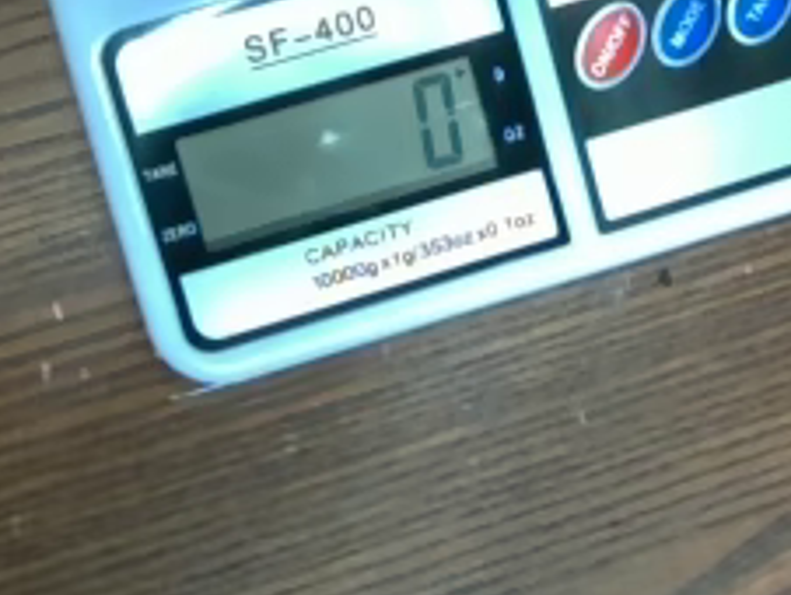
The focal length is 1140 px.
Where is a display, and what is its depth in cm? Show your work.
Position in the image: (383, 141)
Edge pixels: (193, 196), (482, 111)
Span in the image = sqrt((482 - 193)**2 + (196 - 111)**2) = 301 px
True span ~ 5.1 cm
Depth = focal length * true span / span in the image = 1140 * 5.1 / 301 = 19.3 cm
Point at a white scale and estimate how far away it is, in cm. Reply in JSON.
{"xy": [484, 57], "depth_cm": 19.6}
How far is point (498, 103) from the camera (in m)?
0.197
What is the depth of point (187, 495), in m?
0.206
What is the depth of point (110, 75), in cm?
18.9
